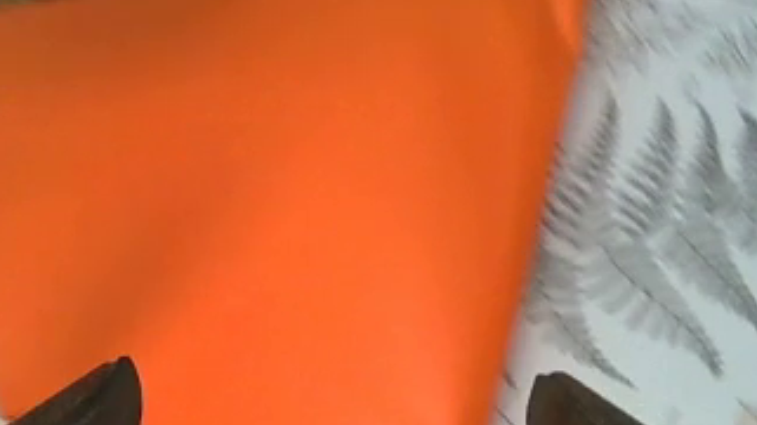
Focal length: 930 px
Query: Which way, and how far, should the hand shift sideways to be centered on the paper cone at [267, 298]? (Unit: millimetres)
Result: left: 27
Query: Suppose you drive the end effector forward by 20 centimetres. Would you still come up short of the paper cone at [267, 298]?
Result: No
